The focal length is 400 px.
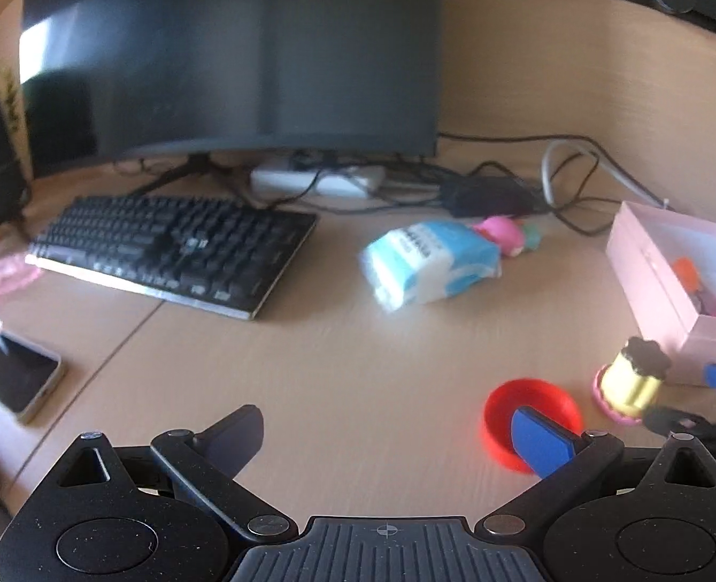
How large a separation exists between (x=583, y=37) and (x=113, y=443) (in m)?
0.595

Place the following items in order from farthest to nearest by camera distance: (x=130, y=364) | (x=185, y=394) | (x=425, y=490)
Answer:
1. (x=130, y=364)
2. (x=185, y=394)
3. (x=425, y=490)

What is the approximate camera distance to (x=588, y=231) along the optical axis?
0.400 metres

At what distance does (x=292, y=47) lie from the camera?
1.153 feet

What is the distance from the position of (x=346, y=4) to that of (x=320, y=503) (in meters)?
0.406

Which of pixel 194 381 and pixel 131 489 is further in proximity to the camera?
pixel 194 381

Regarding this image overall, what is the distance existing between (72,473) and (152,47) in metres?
0.512

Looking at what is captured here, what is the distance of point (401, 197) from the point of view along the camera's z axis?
1.575ft

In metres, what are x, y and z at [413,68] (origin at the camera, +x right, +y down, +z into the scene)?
(0.047, -0.207, 0.328)

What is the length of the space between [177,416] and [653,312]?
14.33 inches

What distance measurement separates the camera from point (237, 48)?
1.201 feet

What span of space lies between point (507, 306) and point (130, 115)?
1.712 ft

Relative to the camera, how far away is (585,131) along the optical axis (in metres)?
0.407

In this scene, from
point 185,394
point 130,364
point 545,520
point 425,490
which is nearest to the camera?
point 545,520

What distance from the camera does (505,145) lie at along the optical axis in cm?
45.8

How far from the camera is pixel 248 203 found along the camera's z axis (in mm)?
460

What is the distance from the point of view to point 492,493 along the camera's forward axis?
0.188 m

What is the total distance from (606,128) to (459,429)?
41.1cm

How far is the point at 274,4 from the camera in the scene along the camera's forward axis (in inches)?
12.98

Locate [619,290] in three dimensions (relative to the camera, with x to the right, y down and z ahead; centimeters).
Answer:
(24.8, -0.4, 32.3)

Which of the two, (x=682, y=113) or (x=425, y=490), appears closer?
(x=425, y=490)

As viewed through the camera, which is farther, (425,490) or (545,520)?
(425,490)

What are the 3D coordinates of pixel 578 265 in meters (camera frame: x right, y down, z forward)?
(0.219, -0.028, 0.357)
